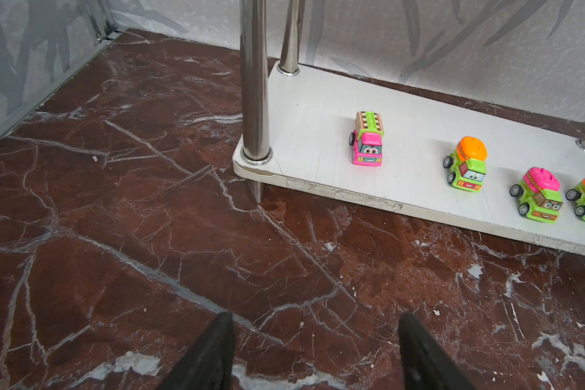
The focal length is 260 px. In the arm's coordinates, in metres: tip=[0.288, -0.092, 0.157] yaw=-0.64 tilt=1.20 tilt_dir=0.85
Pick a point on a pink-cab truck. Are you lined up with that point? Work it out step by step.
Pink-cab truck: pixel (365, 138)
Where the gripper would land, going straight down: (278, 382)
Offset right in the image ≈ 0.059 m
Offset up in the image ≈ 0.175 m
Image right, in the arm's axes = (cos(yaw), sin(yaw)) = (cos(-0.64), sin(-0.64)) = (0.802, -0.597)
Image up, in the arm's axes = (-sin(yaw), cos(yaw)) = (0.597, 0.802)
Move = offset right × image right + offset up × image up = 0.059 × (0.802, -0.597) + 0.175 × (0.597, 0.802) = (0.152, 0.105) m
Goal = tip + move = (0.288, -0.092) + (0.152, 0.105) = (0.440, 0.013) m
Length of the move = √(0.152² + 0.105²) = 0.185 m
Lined up (within 0.02 m)? 0.185 ≥ 0.02, so no
